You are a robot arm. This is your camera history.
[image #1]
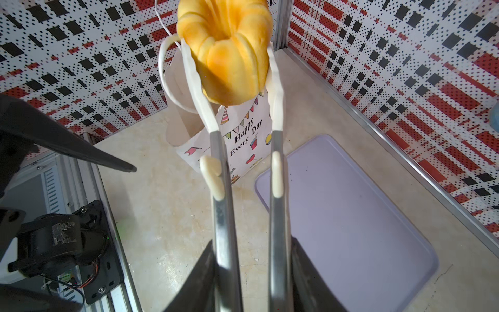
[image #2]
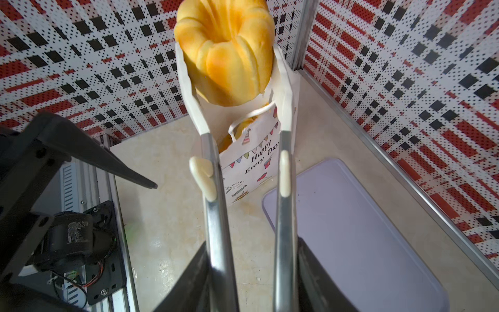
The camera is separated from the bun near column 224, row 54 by 12.3 centimetres.
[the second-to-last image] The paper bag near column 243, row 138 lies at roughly 32.7 centimetres from the camera.
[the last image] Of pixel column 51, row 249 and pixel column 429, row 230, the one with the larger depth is pixel column 429, row 230.
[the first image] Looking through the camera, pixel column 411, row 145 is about 51.2 centimetres away.
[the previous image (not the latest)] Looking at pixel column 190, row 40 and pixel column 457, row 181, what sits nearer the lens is pixel column 190, row 40.
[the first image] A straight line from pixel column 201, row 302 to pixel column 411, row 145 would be 66.5 centimetres long.
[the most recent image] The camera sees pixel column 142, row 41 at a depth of 42.4 centimetres.
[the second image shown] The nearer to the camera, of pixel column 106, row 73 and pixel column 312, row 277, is pixel column 312, row 277.
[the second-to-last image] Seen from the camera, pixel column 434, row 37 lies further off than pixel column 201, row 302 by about 29.3 centimetres.
